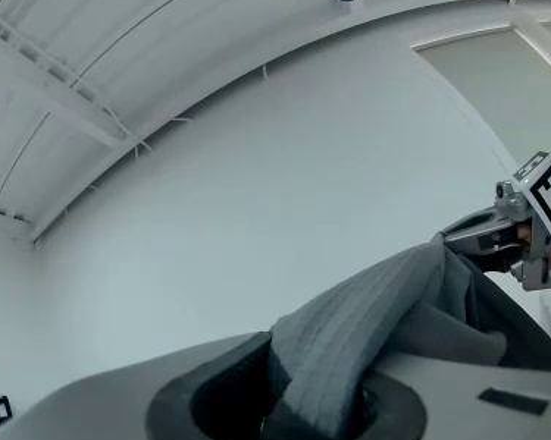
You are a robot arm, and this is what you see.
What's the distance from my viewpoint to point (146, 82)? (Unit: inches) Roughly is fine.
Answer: 48 in
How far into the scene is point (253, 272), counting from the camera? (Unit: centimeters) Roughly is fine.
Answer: 106 cm
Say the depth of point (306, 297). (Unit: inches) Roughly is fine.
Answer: 38 in
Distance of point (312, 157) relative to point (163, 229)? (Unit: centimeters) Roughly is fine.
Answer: 97 cm
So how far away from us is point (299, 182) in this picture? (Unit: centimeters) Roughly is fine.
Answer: 109 cm
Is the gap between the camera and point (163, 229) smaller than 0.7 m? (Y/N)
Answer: N
